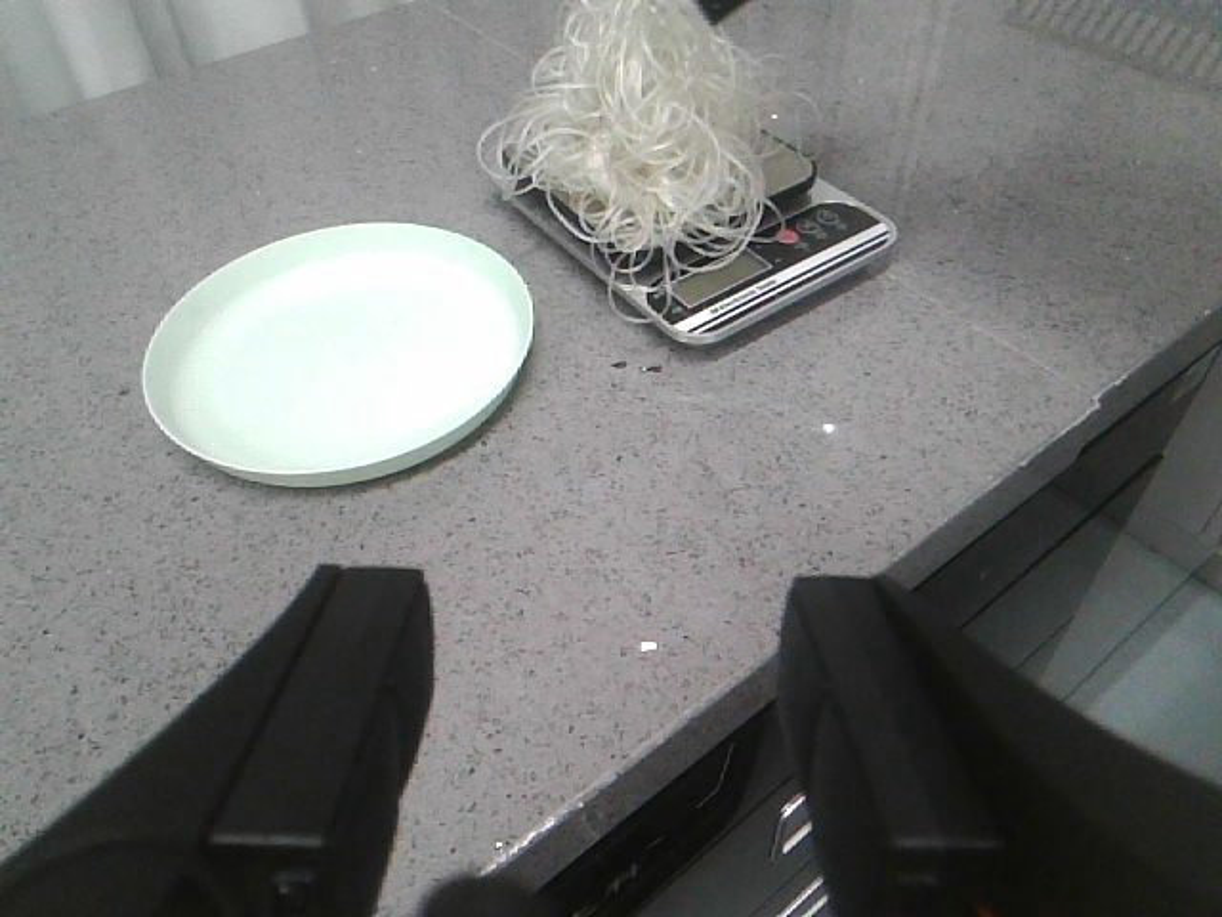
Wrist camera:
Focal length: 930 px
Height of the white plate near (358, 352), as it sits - 2 cm
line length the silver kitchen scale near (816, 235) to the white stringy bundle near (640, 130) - 11 cm
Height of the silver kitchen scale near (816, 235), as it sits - 3 cm
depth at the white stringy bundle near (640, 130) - 46 cm
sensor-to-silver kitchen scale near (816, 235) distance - 49 cm
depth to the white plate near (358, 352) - 47 cm
